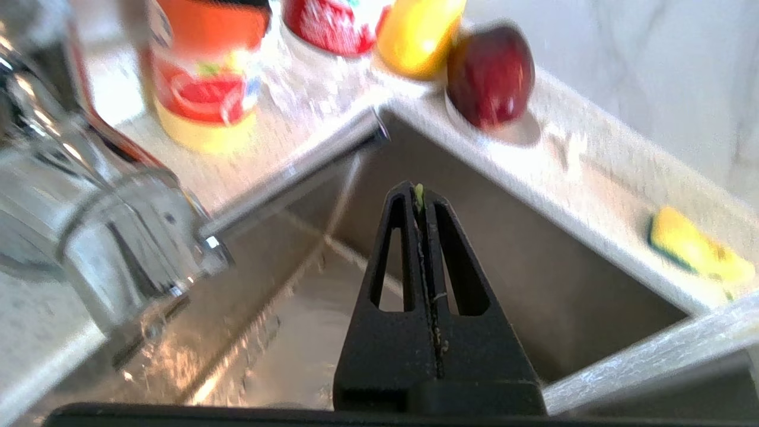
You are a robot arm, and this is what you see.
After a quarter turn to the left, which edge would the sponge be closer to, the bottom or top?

top

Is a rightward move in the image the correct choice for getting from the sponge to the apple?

no

